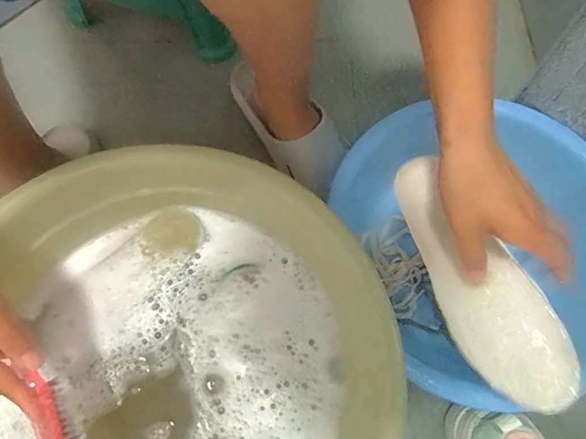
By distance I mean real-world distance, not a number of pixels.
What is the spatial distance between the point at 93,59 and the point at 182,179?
0.388 m

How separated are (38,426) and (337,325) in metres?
0.265

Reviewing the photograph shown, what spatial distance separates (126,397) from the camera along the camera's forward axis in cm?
38.6

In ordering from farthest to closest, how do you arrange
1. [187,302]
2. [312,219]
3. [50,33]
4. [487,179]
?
[50,33]
[187,302]
[312,219]
[487,179]

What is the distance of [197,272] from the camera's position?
1.381ft

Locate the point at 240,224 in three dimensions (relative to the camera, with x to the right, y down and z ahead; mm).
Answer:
(-57, 5, 432)

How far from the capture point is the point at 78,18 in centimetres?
62.1

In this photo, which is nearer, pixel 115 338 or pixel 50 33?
pixel 115 338

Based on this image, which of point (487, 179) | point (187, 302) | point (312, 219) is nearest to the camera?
point (487, 179)

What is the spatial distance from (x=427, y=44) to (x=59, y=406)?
406 millimetres

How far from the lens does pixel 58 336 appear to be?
40.0 cm

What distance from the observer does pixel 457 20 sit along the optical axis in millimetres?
267

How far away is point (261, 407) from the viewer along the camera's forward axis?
37.5 cm

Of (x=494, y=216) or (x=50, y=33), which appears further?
(x=50, y=33)

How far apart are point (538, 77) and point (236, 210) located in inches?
14.88

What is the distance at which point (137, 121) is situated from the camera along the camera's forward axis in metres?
0.677

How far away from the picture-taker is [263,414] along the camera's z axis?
373 millimetres

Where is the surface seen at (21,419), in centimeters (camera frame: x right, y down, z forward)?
(-25.8, 19.1, 38.5)

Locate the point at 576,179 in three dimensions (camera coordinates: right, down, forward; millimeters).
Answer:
(329, -46, 447)

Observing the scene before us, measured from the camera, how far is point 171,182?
40.0 centimetres

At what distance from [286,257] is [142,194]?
0.161 meters

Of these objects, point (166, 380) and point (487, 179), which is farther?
point (166, 380)

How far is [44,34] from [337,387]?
2.166 feet
